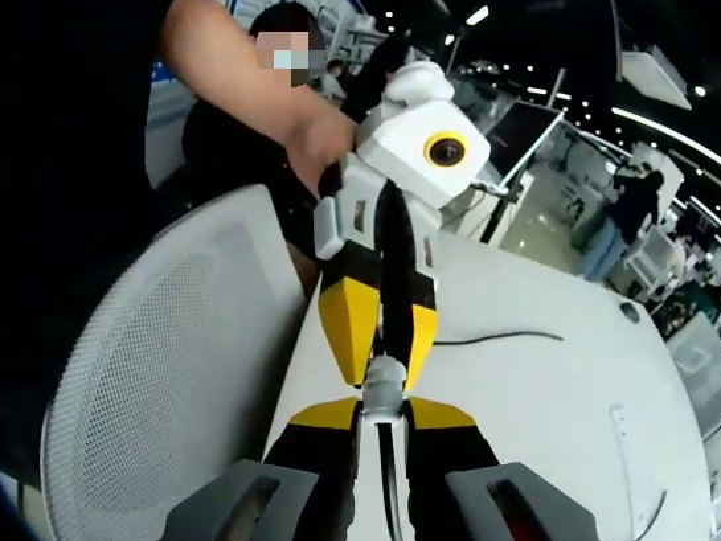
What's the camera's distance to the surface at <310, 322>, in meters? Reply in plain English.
The estimated depth of the surface at <310, 322> from the camera is 0.369 m.
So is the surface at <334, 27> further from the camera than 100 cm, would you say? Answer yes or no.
Yes.
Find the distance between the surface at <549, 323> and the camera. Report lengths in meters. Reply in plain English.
Looking through the camera, the surface at <549, 323> is about 0.479 m away.
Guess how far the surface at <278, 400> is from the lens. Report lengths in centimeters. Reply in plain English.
Relative to the camera, the surface at <278, 400> sits at a depth of 27.6 cm.
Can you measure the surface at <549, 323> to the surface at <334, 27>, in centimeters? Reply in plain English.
Straight-line distance, the surface at <549, 323> to the surface at <334, 27>: 416.3 cm.
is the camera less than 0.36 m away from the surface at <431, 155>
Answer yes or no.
Yes.
